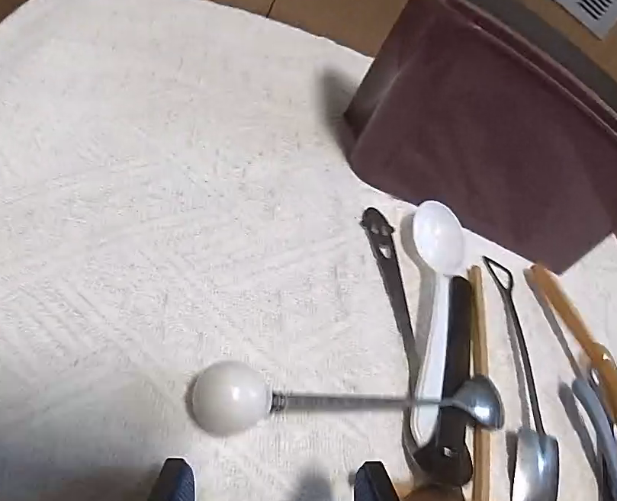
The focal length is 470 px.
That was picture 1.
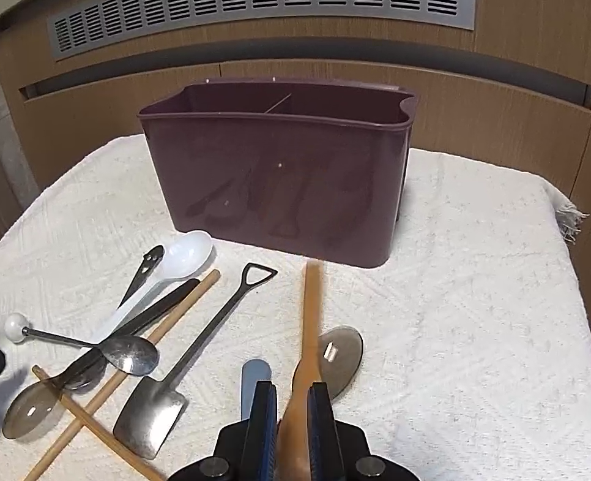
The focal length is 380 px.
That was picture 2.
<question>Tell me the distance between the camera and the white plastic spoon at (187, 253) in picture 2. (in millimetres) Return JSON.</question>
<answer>{"estimate_mm": 281}</answer>
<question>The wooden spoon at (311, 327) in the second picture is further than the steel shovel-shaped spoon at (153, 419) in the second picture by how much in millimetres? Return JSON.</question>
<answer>{"estimate_mm": 35}</answer>
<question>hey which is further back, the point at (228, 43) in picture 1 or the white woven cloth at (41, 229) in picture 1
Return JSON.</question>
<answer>{"estimate": "point at (228, 43) in picture 1"}</answer>
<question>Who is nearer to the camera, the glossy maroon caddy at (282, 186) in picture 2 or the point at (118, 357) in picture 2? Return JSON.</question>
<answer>{"estimate": "point at (118, 357) in picture 2"}</answer>
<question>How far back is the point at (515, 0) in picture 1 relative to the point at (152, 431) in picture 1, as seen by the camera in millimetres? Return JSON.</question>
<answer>{"estimate_mm": 239}</answer>
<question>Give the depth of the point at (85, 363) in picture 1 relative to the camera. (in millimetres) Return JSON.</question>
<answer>{"estimate_mm": 129}</answer>
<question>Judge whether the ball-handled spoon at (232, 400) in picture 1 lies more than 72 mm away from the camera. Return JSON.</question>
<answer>{"estimate": true}</answer>
